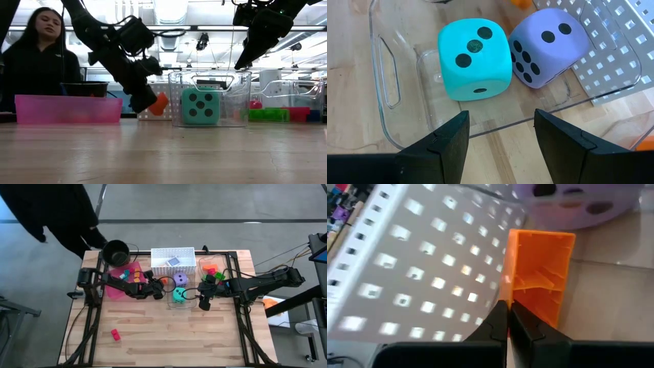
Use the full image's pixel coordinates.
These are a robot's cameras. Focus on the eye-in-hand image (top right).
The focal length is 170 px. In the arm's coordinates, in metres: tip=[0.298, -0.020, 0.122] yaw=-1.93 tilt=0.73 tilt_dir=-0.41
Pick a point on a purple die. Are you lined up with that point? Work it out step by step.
Purple die: at (546, 46)
Spot straight below the gripper: (492, 138)
Offset right in the image ≈ 0.058 m
Offset up in the image ≈ 0.099 m
Image right, in the arm's axes = (cos(yaw), sin(yaw)) = (cos(-1.93), sin(-1.93)) = (-0.352, -0.936)
Image up, in the arm's axes = (-sin(yaw), cos(yaw)) = (0.936, -0.352)
Move = offset right * image right + offset up * image up = 0.058 * (-0.352, -0.936) + 0.099 * (0.936, -0.352) = (0.072, -0.089) m
New position = tip + move = (0.298, -0.020) + (0.072, -0.089) = (0.370, -0.109) m
Distance to move = sqrt(0.072^2 + (-0.089)^2) = 0.114 m
Lined up (within 0.02 m)? 0.114 >= 0.02, so no
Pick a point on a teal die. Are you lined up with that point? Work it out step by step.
Teal die: at (475, 58)
Spot straight below the gripper: (492, 138)
Offset right in the image ≈ -0.024 m
Offset up in the image ≈ 0.076 m
Image right, in the arm's axes = (cos(yaw), sin(yaw)) = (cos(-1.93), sin(-1.93)) = (-0.352, -0.936)
Image up, in the arm's axes = (-sin(yaw), cos(yaw)) = (0.936, -0.352)
Move = offset right * image right + offset up * image up = -0.024 * (-0.352, -0.936) + 0.076 * (0.936, -0.352) = (0.080, -0.004) m
New position = tip + move = (0.298, -0.020) + (0.080, -0.004) = (0.378, -0.024) m
Distance to move = sqrt(0.080^2 + (-0.004)^2) = 0.080 m
Lined up (within 0.02 m)? 0.080 >= 0.02, so no
